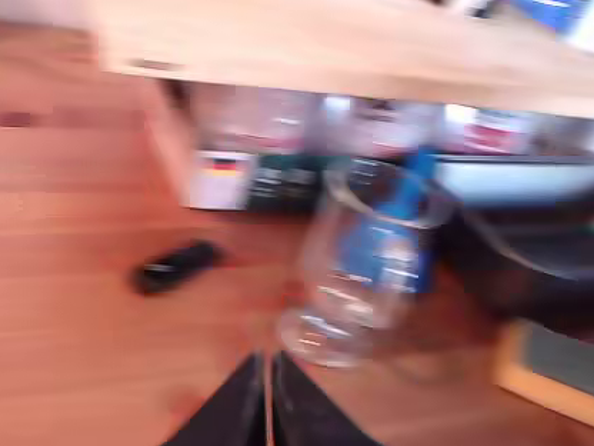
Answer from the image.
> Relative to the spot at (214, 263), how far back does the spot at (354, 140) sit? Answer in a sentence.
With the spot at (214, 263) set to zero depth, the spot at (354, 140) sits at 0.068 m.
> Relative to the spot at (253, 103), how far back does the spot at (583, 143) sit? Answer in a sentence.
With the spot at (253, 103) set to zero depth, the spot at (583, 143) sits at 0.187 m.
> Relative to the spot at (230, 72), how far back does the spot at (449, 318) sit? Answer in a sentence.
With the spot at (230, 72) set to zero depth, the spot at (449, 318) sits at 0.077 m.
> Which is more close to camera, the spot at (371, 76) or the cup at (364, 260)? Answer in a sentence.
Between the spot at (371, 76) and the cup at (364, 260), the lens is nearest to the cup at (364, 260).
